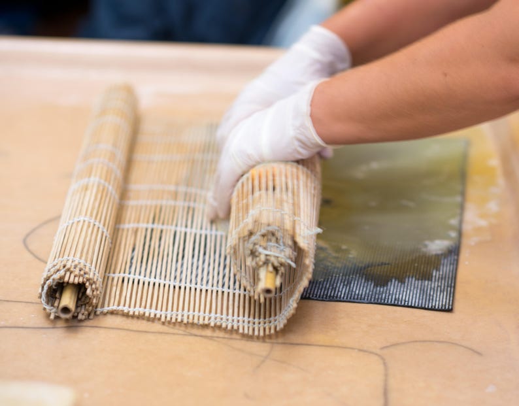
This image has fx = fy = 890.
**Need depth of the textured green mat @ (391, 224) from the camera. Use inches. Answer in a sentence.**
From the viewpoint of this photo, the textured green mat @ (391, 224) is 32.9 in away.

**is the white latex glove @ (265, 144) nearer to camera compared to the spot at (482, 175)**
yes

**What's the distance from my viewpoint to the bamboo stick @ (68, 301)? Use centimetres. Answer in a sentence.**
From the viewpoint of this photo, the bamboo stick @ (68, 301) is 70.1 cm away.

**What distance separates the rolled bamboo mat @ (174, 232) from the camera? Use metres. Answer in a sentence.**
In camera coordinates, the rolled bamboo mat @ (174, 232) has a depth of 0.803 m.

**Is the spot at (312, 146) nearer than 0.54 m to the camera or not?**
no

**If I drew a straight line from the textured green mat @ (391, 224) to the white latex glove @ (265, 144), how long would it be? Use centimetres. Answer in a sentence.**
The distance from the textured green mat @ (391, 224) to the white latex glove @ (265, 144) is 15.8 cm.

